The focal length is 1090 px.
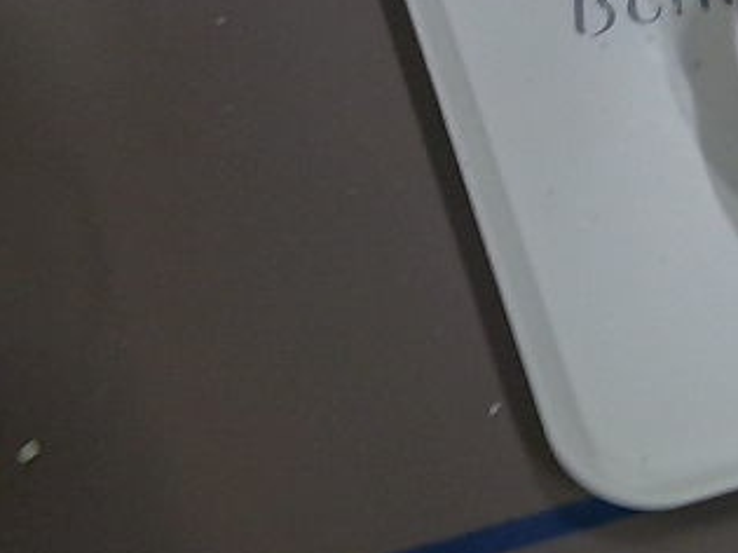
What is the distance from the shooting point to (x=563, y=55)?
1.314ft

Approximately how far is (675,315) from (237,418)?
15.0cm

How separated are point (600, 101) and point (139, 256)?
0.171 m

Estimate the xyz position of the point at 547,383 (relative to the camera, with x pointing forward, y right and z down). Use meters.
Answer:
(0.356, 0.059, 0.035)

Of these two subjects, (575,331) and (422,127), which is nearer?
(575,331)

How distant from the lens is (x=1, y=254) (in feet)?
1.238

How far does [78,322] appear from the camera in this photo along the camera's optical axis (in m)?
0.369

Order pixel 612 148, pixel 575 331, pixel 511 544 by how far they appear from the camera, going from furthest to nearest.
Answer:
1. pixel 612 148
2. pixel 575 331
3. pixel 511 544

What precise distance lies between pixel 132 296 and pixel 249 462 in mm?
68

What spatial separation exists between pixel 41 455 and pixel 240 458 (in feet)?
0.199

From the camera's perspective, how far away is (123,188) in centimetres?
38.5

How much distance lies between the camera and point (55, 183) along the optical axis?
1.265ft

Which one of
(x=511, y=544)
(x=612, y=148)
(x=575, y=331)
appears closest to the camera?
(x=511, y=544)

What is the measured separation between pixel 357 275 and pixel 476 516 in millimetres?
90

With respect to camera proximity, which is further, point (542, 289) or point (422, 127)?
point (422, 127)

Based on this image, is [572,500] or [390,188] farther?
[390,188]

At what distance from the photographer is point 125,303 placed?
37.1 centimetres

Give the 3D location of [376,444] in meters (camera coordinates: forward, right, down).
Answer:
(0.354, 0.002, 0.054)

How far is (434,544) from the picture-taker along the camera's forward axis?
0.341m

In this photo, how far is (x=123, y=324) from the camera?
1.209 feet

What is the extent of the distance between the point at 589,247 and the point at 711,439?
0.255 feet

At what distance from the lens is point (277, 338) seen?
0.366 meters

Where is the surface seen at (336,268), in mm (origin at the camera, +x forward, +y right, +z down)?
(374, -11, -3)
